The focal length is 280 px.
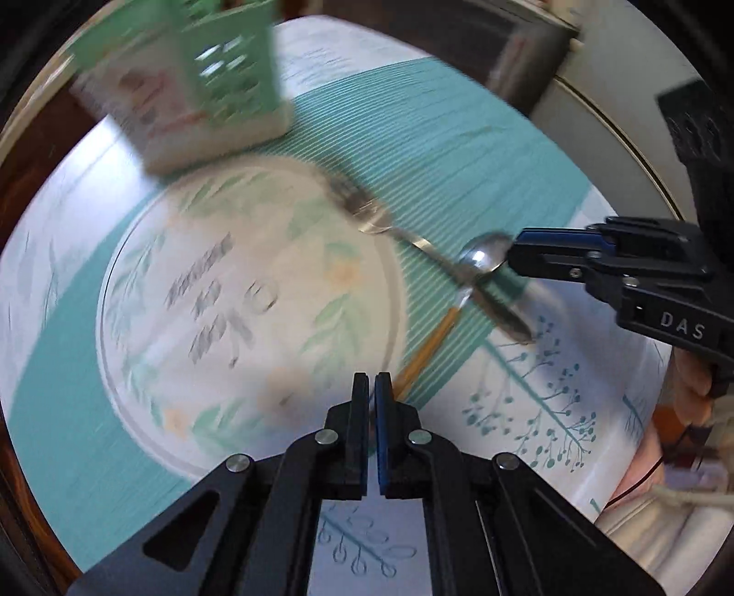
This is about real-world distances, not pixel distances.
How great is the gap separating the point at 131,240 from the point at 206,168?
70mm

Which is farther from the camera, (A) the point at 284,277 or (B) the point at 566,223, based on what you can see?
(B) the point at 566,223

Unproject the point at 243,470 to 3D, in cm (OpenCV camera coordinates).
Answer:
(-3.1, 4.1, 6.0)

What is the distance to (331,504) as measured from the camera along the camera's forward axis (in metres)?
0.116

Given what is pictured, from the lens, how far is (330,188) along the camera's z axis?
0.153 m

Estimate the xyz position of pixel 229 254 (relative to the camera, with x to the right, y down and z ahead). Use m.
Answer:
(-0.074, -0.031, 0.139)

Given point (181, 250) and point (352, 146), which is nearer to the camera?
point (181, 250)

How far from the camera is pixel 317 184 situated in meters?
0.153

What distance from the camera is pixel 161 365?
0.122 meters

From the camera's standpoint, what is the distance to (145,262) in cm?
13.3

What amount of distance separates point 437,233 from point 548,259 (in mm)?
63

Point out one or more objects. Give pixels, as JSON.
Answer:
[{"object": "person", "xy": [692, 380]}]

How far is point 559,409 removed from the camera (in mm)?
137

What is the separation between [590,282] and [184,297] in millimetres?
204

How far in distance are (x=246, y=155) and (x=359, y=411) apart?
0.170 m

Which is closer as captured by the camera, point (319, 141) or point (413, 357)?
point (413, 357)

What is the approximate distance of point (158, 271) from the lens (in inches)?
5.23

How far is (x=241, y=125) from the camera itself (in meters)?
0.142
